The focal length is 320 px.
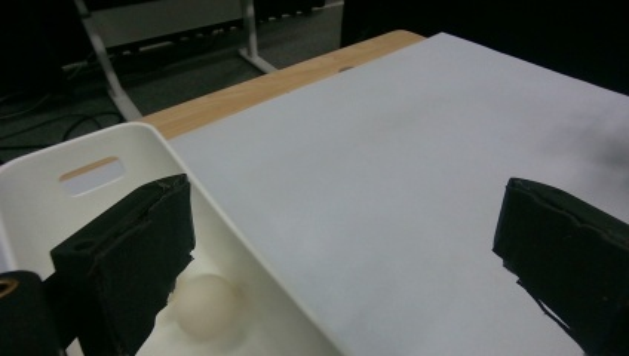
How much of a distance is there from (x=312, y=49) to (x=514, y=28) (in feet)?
4.865

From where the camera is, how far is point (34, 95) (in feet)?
5.265

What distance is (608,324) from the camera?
6.1 cm

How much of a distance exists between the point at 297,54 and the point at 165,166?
1.971 m

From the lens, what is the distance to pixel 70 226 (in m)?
0.241

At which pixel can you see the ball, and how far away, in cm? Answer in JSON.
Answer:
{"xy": [203, 306], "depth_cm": 22.3}

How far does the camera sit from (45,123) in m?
1.454

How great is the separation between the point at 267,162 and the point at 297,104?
123 millimetres

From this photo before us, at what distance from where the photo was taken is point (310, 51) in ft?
6.863

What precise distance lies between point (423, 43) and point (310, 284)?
0.543m

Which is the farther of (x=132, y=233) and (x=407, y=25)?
(x=407, y=25)

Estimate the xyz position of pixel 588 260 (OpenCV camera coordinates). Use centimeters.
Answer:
(5.5, 1.6, 6.5)

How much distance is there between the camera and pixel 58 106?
61.24 inches

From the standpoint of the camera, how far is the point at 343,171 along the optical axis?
345mm

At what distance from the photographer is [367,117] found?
421mm

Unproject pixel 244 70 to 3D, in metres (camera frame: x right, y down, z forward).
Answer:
(-0.412, -0.632, 1.874)

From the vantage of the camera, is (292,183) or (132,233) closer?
(132,233)

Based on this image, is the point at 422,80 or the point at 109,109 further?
the point at 109,109
